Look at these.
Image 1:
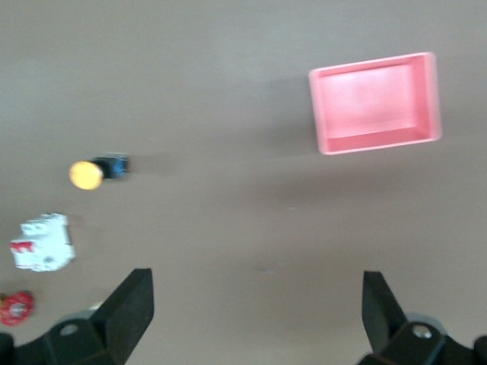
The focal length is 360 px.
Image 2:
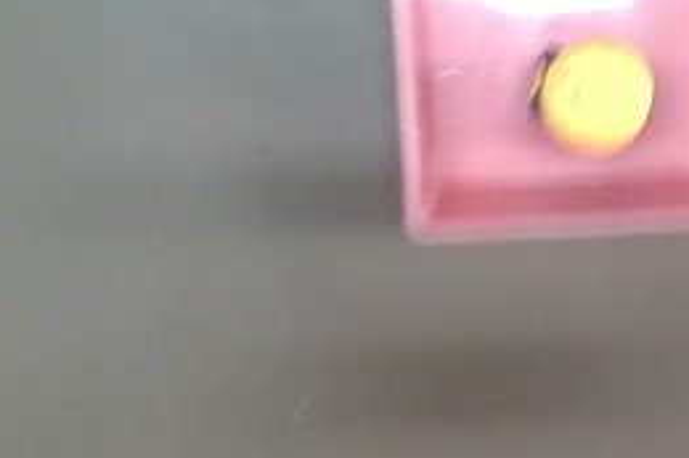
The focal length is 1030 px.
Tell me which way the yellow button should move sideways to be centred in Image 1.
right
